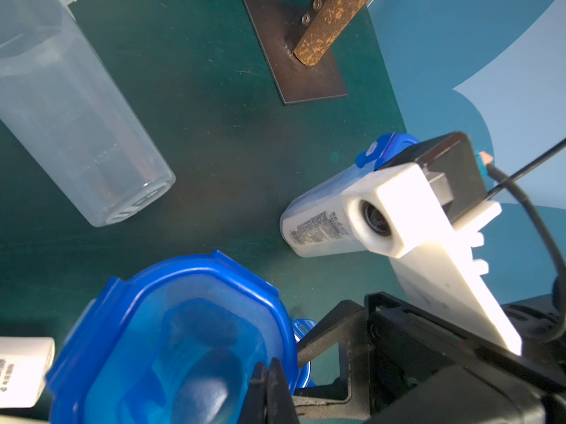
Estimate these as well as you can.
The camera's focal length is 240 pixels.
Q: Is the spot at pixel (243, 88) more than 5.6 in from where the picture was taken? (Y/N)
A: Y.
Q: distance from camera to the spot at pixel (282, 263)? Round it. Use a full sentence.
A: The range from the camera to the spot at pixel (282, 263) is 0.27 m.
